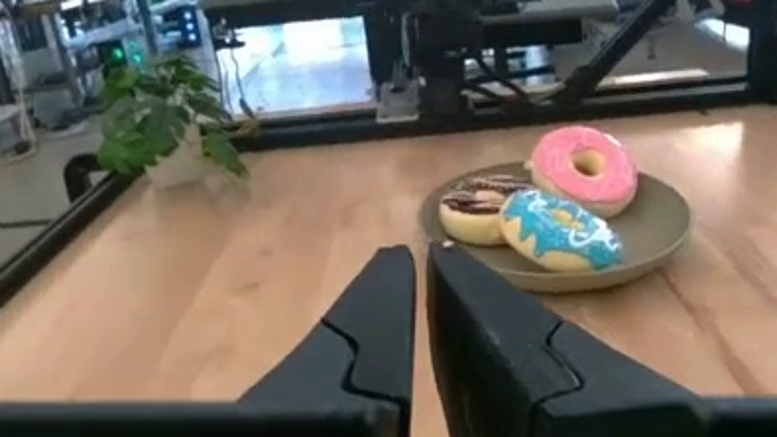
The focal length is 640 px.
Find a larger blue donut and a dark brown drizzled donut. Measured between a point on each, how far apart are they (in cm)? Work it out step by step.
Larger blue donut: pixel (559, 237), depth ≈ 39.4 cm
Dark brown drizzled donut: pixel (477, 197), depth ≈ 48.8 cm
Gap across the image ≈ 3.7 cm
Depth gap = 48.8 − 39.4 = 9.4 cm
Distance = √(gap across the image² + depth gap²) = √(3.7² + 9.4²) = 10.1 cm
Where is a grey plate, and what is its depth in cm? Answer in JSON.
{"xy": [652, 223], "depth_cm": 44.6}
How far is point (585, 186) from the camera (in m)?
0.47
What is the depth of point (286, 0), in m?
1.14
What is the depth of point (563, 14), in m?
1.02
